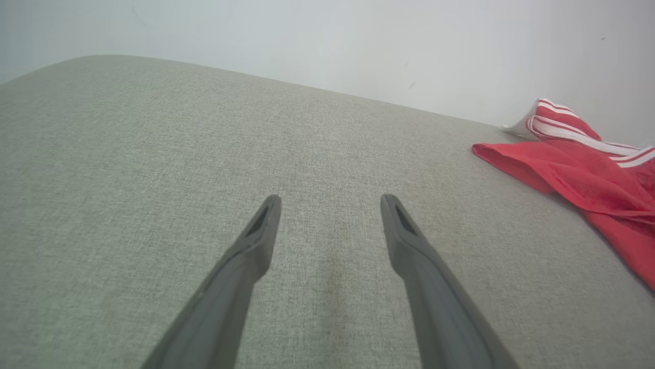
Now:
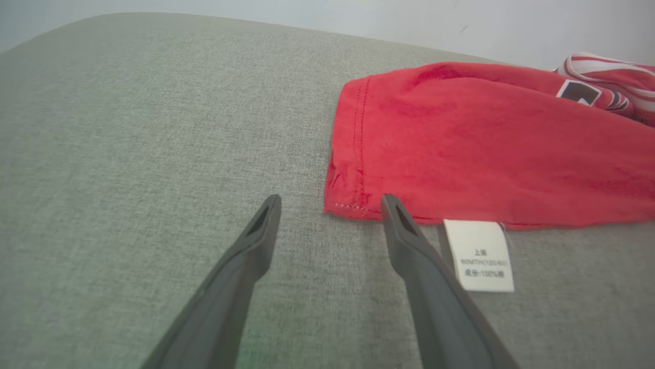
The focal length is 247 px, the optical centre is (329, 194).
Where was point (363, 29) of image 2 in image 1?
[328, 81]
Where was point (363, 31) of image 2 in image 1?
[328, 82]
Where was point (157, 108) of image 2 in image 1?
[154, 148]
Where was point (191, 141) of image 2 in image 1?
[182, 176]
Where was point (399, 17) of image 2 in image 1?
[358, 73]
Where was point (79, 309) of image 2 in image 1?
[96, 298]
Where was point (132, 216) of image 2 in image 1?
[137, 231]
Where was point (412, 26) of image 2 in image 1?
[368, 81]
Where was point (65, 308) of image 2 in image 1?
[85, 297]
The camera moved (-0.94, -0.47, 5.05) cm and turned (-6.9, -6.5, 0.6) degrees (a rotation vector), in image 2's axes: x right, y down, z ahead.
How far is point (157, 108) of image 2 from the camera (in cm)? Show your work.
In image 1: (154, 148)
Lens distortion: small
Without the rotation = (154, 148) rotated by (6.9, 6.5, -0.6) degrees = (188, 122)
Disparity in x = 188 - 157 = 31 px
Pixels from centre = 188 - 329 = -141 px
Depth = (focal length * move right - pixels from centre * move ahead) / disparity = (247 * (-0.94) - (-141) * 5.05) / 31 = (-232.18 - (-712.05)) / 31 = 479.87 / 31 = 15.5 cm
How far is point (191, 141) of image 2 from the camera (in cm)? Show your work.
In image 1: (182, 176)
Lens distortion: small
Without the rotation = (182, 176) rotated by (6.9, 6.5, -0.6) degrees = (216, 149)
Disparity in x = 216 - 191 = 25 px
Pixels from centre = 216 - 329 = -113 px
Depth = (focal length * move right - pixels from centre * move ahead) / disparity = (247 * (-0.94) - (-113) * 5.05) / 25 = (-232.18 - (-570.65)) / 25 = 338.47 / 25 = 13.5 cm
